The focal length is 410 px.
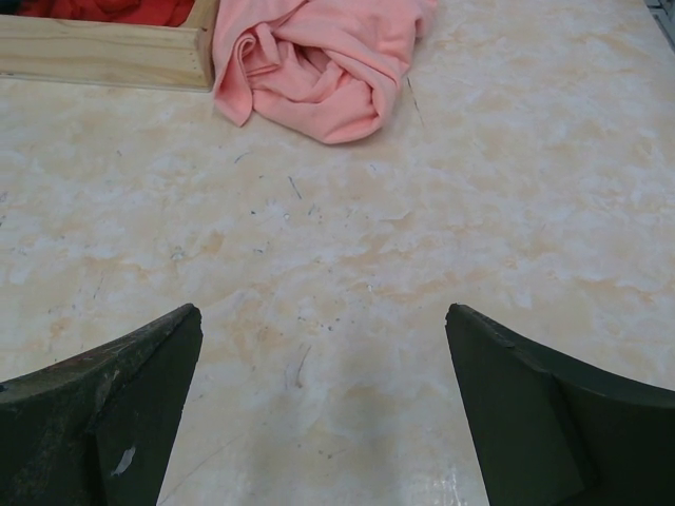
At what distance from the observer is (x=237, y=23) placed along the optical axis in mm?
355

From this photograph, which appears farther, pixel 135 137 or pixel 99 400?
pixel 135 137

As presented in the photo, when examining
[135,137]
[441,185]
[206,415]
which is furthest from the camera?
[135,137]

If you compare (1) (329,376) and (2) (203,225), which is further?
(2) (203,225)

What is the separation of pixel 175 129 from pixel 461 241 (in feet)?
0.85

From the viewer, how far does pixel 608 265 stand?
0.972 feet

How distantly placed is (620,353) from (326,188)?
233mm

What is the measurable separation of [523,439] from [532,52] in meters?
0.44

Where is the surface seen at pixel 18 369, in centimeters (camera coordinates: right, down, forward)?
(-19.9, 7.0, 25.4)

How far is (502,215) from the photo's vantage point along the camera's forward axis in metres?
0.32

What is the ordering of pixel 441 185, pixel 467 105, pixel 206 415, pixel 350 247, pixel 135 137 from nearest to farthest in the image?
pixel 206 415 < pixel 350 247 < pixel 441 185 < pixel 135 137 < pixel 467 105

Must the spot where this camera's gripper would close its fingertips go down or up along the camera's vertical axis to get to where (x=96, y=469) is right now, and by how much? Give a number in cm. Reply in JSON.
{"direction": "down", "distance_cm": 2.2}

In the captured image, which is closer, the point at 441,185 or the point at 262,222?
the point at 262,222

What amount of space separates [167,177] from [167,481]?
219 mm

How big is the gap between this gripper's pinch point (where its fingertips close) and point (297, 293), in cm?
13.5

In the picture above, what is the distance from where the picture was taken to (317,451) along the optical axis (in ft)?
0.77

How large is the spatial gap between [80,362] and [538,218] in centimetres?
31.3

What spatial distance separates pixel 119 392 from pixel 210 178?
0.861 ft

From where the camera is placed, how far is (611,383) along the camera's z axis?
7.8 cm

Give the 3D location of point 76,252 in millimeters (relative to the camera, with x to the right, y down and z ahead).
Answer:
(-188, -3, 296)

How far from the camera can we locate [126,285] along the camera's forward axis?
0.931 feet

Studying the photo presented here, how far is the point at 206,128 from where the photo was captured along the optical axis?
0.36m

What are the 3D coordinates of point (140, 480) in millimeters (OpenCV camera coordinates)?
(-48, 55, 101)

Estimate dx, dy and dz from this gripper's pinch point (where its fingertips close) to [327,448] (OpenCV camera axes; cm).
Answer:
(-0.2, 9.0, 8.6)

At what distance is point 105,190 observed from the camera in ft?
1.06

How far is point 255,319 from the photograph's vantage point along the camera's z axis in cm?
27.2

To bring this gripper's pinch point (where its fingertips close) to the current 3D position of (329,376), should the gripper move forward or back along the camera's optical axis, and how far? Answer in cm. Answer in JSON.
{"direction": "forward", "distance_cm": 10.6}
